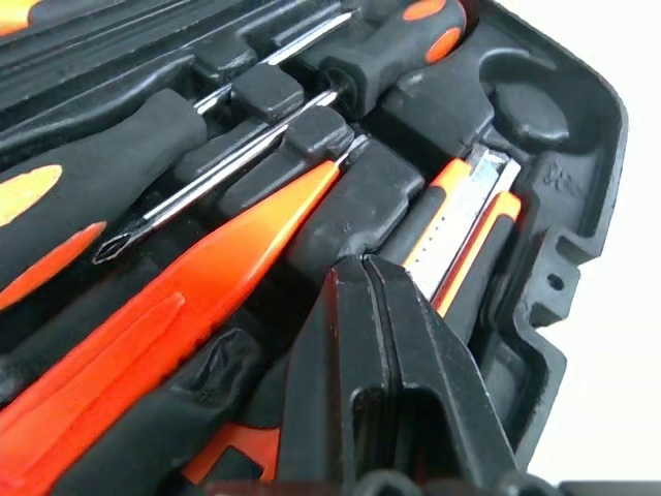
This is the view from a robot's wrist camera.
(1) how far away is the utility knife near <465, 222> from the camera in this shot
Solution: Roughly 4.6 in.
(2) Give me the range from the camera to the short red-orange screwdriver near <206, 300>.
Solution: Roughly 3.4 in.
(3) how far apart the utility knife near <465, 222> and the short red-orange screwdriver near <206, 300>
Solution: Roughly 2.9 in.
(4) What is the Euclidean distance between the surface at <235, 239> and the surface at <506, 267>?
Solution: Roughly 2.8 in.
